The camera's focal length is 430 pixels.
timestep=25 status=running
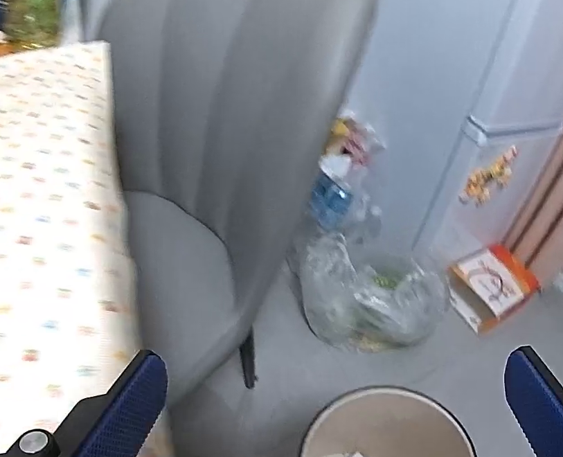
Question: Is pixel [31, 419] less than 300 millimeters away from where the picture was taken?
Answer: yes

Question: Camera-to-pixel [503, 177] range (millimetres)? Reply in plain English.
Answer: From where the picture was taken, pixel [503, 177] is about 978 millimeters away.

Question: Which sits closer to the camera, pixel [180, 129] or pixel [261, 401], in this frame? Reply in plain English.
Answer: Between pixel [180, 129] and pixel [261, 401], the one closer to the camera is pixel [180, 129].

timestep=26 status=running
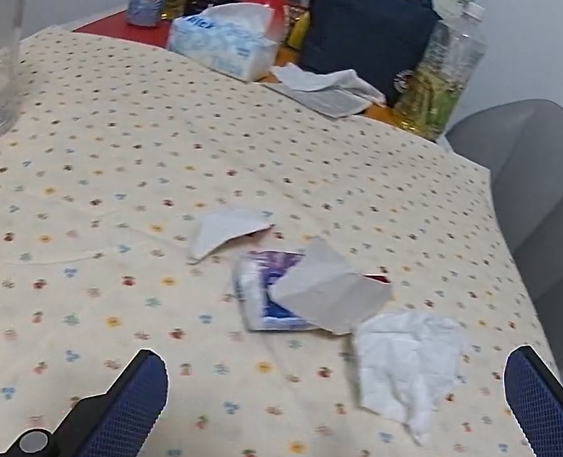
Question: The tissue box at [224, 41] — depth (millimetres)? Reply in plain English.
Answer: The tissue box at [224, 41] sits 525 millimeters from the camera.

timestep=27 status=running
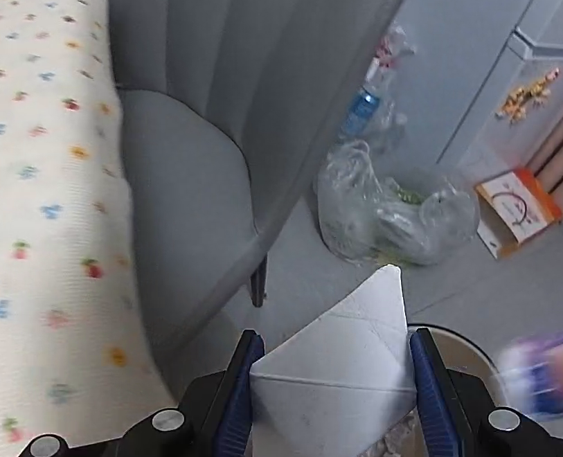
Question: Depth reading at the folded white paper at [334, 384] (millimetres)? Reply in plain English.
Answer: The distance from the camera to the folded white paper at [334, 384] comes out to 101 millimeters.

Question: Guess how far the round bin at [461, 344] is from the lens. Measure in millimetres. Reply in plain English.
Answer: The image puts the round bin at [461, 344] at a depth of 481 millimeters.

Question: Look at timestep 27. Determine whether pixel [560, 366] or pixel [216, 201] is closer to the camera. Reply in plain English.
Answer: Between pixel [560, 366] and pixel [216, 201], the one that comes first in depth is pixel [560, 366].

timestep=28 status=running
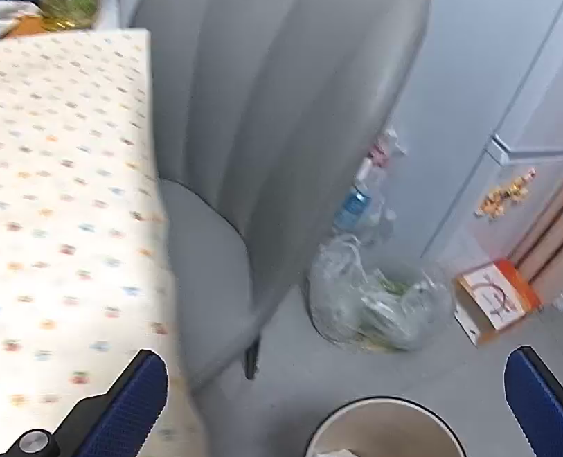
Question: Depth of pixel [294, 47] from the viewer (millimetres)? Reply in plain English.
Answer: In camera coordinates, pixel [294, 47] has a depth of 543 millimeters.

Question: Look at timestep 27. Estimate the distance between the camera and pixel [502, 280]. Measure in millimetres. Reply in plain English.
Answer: Measured from the camera, pixel [502, 280] is 1050 millimeters away.

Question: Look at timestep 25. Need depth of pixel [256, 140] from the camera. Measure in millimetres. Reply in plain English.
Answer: Relative to the camera, pixel [256, 140] sits at a depth of 555 millimeters.

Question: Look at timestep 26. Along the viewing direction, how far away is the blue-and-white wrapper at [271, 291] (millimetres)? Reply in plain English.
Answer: From the lens, the blue-and-white wrapper at [271, 291] is about 247 millimeters away.

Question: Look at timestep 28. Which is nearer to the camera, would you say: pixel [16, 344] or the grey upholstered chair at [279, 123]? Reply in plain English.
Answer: The nearer to the camera, of pixel [16, 344] and the grey upholstered chair at [279, 123], is pixel [16, 344].

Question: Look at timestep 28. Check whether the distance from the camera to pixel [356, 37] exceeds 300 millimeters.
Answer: yes

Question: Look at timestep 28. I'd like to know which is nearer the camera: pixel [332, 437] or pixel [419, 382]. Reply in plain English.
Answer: Between pixel [419, 382] and pixel [332, 437], the nearer to the camera turns out to be pixel [332, 437].

